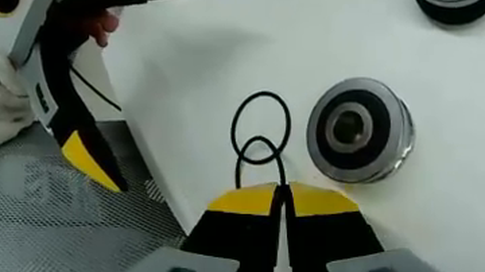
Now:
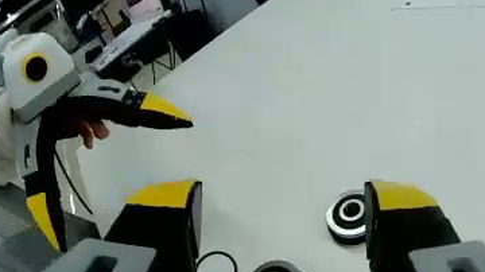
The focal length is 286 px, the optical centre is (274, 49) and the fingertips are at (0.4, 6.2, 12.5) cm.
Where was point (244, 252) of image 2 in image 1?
[294, 83]
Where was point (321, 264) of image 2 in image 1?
[422, 67]
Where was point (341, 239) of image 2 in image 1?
[443, 12]
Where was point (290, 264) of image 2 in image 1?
[371, 78]
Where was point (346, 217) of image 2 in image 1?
out of view
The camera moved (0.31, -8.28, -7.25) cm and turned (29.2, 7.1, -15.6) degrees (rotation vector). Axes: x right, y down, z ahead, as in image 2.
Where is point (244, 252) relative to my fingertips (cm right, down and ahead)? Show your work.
Same point in image 1: (294, 83)
Lens distortion: too large to triangulate
Depth by eye ≈ 19.8 cm
Right of the camera ≈ -2.6 cm
Down from the camera ≈ 17.4 cm
From the fingertips = (right, down, depth) − fingertips = (-2.6, 17.4, 19.8) − (0.4, 6.2, 12.5) = (-3.0, 11.2, 7.3) cm
Is that point where the fingertips would close? no
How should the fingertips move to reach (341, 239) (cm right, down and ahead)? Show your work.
Same point in image 1: (443, 12)
Lens distortion: large, but it has little effect on this depth
Without the rotation = (443, 12) rotated by (-29.2, -7.1, 15.6) degrees = (396, 206)
Disparity in x = 396 − 341 = 55 px
Pixels from centre = 396 − 274 = 122 px
Depth = (focal length × move right − pixels from centre × move ahead) / disparity = (286 × 0.31 − 122 × (-7.25)) / 55 = (88.66 − (-884.5)) / 55 = 973.16 / 55 = 17.7 cm
Right of the camera ≈ 5.0 cm
Down from the camera ≈ 14.3 cm
From the fingertips = (right, down, depth) − fingertips = (5.0, 14.3, 17.7) − (0.4, 6.2, 12.5) = (4.6, 8.1, 5.2) cm
Is that point where the fingertips would close? no
